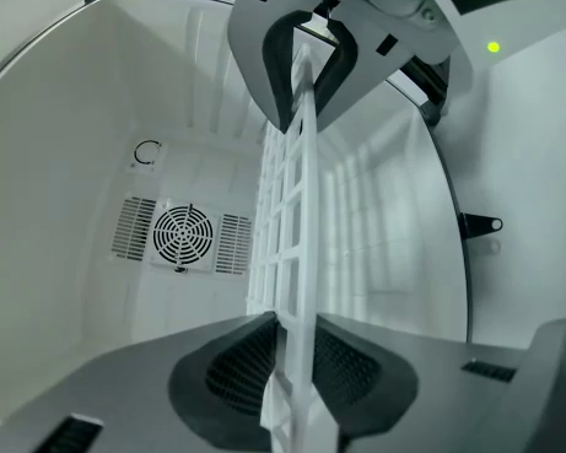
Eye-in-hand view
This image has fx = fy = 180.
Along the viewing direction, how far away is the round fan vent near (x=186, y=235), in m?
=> Around 0.242 metres.
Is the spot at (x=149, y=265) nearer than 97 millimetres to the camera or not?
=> no
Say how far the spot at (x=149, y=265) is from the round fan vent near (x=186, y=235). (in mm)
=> About 64 millimetres, straight-line.
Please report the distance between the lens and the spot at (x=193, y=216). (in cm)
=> It's about 25.2 centimetres away.
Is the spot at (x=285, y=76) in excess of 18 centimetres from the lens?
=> no
